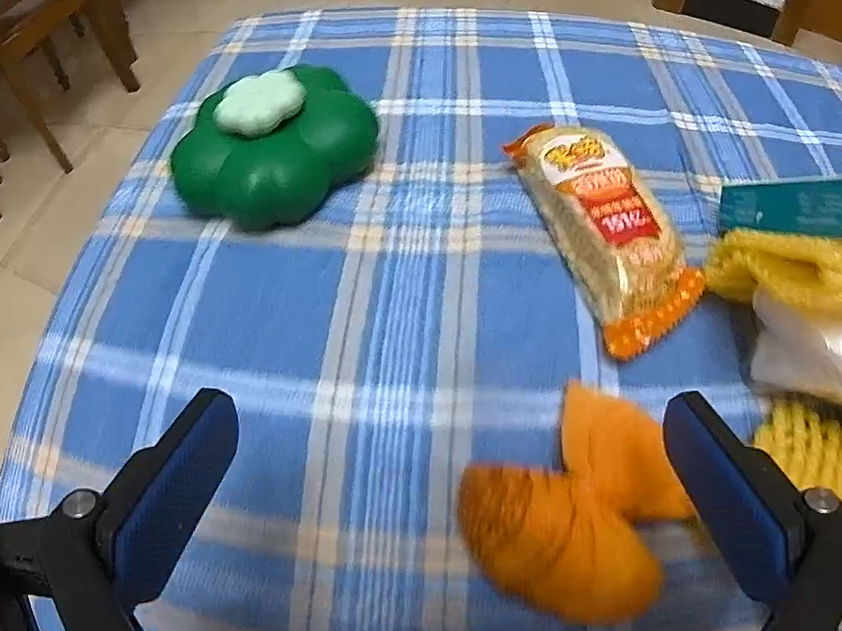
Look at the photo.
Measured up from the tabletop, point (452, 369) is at 0 mm.
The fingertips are 30 mm off the tabletop.
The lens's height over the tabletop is 155 mm.
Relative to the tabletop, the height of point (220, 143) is 27 mm.
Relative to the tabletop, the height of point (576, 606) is 17 mm.
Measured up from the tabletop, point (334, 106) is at 25 mm.
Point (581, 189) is 22 mm above the tabletop.
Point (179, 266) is 0 mm above the tabletop.
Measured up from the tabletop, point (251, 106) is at 37 mm.
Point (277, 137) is 26 mm above the tabletop.
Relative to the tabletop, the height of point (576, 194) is 21 mm.
